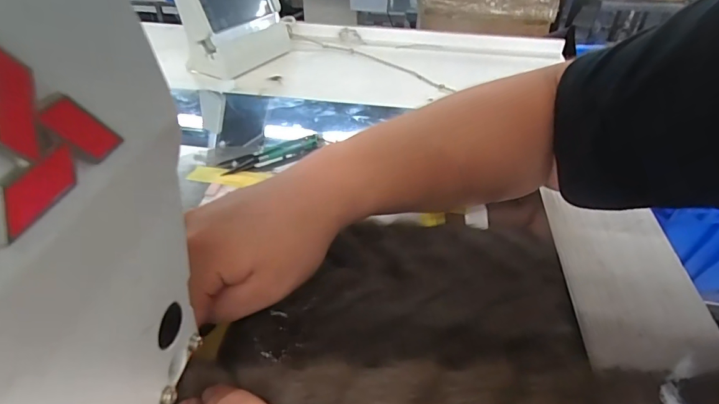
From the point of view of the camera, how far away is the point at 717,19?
257 millimetres

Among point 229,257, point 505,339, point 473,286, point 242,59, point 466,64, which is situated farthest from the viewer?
point 466,64

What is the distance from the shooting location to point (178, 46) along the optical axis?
0.713 meters

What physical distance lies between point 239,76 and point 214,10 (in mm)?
93

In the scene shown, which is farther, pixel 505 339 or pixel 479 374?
pixel 505 339

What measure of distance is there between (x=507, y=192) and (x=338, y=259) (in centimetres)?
16.0

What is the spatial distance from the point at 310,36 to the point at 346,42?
0.073m

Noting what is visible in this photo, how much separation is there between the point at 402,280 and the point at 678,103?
0.729 feet

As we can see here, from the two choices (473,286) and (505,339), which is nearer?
(505,339)

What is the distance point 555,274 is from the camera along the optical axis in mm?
312

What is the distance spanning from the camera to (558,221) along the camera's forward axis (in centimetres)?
40.9

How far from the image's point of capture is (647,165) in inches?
11.96

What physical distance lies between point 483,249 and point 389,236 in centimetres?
7.4

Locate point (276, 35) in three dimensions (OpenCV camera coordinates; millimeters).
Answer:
(-137, -276, 695)

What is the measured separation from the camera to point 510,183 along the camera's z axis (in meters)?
0.350

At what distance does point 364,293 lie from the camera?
0.970 ft

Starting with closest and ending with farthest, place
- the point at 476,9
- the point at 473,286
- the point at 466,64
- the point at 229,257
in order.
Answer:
the point at 229,257 → the point at 473,286 → the point at 466,64 → the point at 476,9

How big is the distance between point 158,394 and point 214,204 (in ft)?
0.367

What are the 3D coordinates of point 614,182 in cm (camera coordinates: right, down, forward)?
(19.0, -1.5, 31.3)

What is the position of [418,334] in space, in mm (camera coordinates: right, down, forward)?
(38, 85, 269)

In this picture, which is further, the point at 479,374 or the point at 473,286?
the point at 473,286

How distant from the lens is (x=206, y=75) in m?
0.639

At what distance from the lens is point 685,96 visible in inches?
11.09
